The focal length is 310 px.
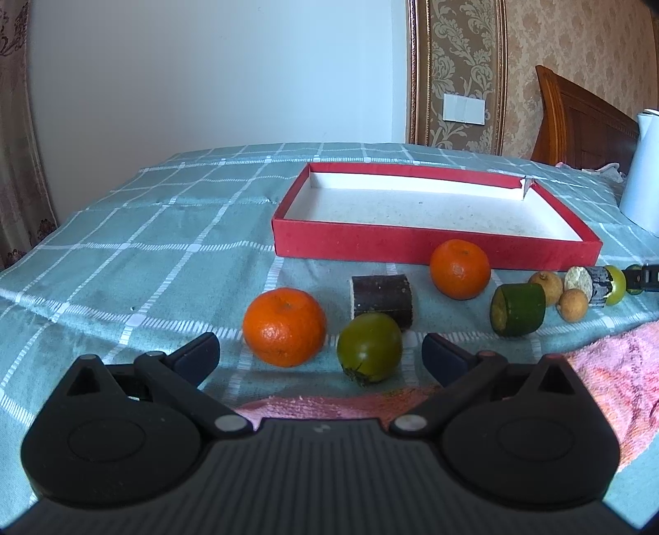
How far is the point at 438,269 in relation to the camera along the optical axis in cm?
19.8

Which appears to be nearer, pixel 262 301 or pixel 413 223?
pixel 262 301

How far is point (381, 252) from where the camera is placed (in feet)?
0.77

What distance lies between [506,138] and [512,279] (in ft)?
3.48

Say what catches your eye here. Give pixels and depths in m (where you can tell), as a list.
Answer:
- green tomato (370,348): 0.136 m
- empty red tray (412,247): 0.226 m
- yellow-green fruit (616,279)
- green cut chunk (518,310): 0.154 m

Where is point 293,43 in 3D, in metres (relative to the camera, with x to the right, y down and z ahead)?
(-0.080, -0.634, 0.728)

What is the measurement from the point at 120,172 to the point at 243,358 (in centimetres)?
95.0

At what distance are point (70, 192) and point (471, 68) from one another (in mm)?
1414

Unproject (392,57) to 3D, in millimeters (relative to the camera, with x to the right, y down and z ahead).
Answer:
(223, -637, 791)

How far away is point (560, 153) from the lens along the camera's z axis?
0.87 meters

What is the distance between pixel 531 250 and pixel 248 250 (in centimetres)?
24.2

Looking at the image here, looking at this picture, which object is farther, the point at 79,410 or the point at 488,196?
the point at 488,196

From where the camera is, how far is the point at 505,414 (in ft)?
0.18

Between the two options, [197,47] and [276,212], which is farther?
[197,47]

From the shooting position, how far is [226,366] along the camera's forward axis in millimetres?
157

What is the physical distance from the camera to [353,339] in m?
0.14

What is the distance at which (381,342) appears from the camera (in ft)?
0.45

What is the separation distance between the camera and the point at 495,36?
0.71m
